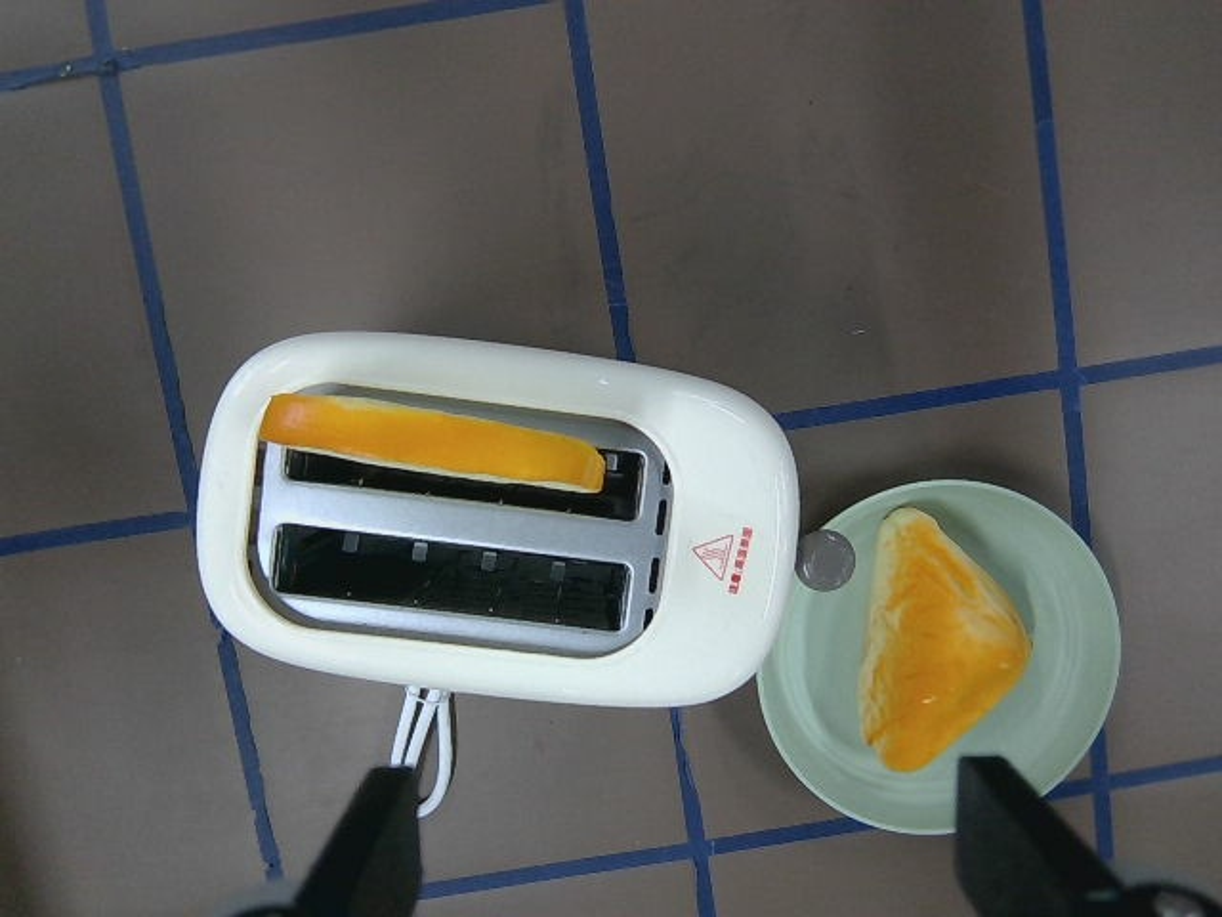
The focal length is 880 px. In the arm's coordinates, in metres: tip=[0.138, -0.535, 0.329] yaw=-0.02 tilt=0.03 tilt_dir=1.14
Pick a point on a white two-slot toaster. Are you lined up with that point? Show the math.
White two-slot toaster: at (638, 593)
Going straight down, the gripper lands at: (644, 585)
Offset right in the picture: about -0.002 m
Offset up in the picture: about -0.002 m
Picture right, in the arm's axes = (cos(yaw), sin(yaw)) = (cos(-0.02), sin(-0.02)) = (1.000, -0.020)
Picture up, in the arm's axes = (-sin(yaw), cos(yaw)) = (0.020, 1.000)
Move = offset right * picture right + offset up * picture up = -0.002 * (1.000, -0.020) + (-0.002) * (0.020, 1.000) = (-0.002, -0.002) m
New position = tip + move = (0.138, -0.535) + (-0.002, -0.002) = (0.136, -0.537) m
Length of the move = sqrt((-0.002)^2 + (-0.002)^2) = 0.003 m
Lined up (within 0.02 m)? 0.003 < 0.02, so yes
